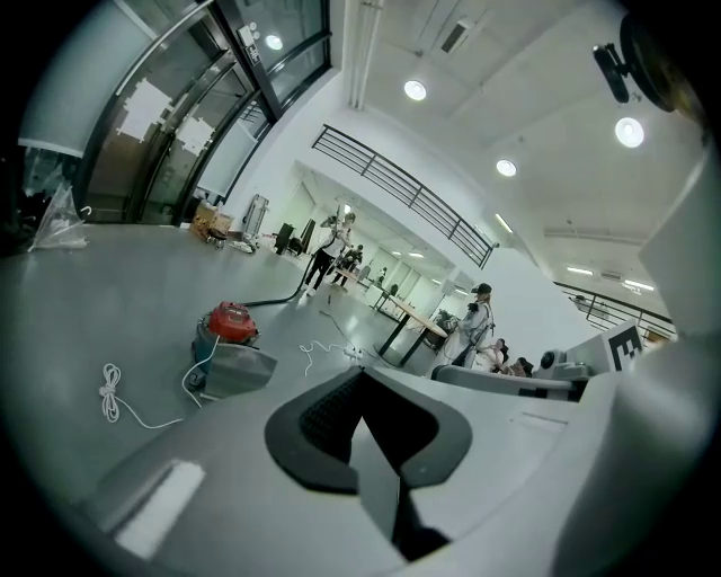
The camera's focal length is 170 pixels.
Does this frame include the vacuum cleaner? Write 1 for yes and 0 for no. 1
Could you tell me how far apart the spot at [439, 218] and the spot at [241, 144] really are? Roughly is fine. 5.2 metres
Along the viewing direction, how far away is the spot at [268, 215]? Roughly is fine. 4.3 metres
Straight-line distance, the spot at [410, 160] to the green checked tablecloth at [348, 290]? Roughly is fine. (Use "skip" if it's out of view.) skip
